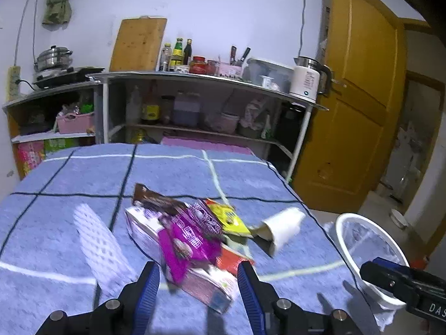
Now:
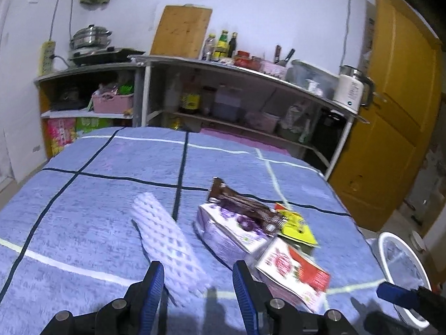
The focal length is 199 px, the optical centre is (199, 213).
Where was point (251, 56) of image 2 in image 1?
[207, 60]
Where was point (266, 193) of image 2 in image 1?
[205, 192]
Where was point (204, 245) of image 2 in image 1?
[135, 244]
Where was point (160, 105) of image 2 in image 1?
[122, 119]
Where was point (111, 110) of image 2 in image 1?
[75, 130]
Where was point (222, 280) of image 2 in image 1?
hidden
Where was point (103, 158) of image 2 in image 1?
[60, 178]
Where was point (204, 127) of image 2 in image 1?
[167, 135]
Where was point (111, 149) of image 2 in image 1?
[67, 169]
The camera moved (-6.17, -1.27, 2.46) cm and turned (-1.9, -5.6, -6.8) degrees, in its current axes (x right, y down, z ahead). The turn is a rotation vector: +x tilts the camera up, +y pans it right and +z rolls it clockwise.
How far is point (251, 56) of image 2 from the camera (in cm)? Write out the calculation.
Match in image 1: (207, 60)
Lens distortion: too large to triangulate
Depth by eye ≈ 90.5 cm
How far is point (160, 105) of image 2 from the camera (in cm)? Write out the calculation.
Match in image 1: (122, 119)
Lens distortion: too large to triangulate
Depth by eye ≈ 103.8 cm
